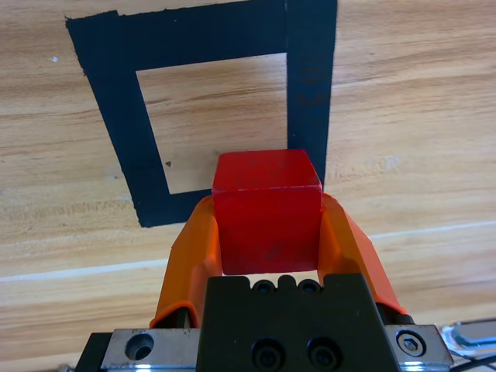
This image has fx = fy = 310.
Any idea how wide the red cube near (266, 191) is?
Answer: 3.9cm
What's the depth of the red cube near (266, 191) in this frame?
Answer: 10.8cm
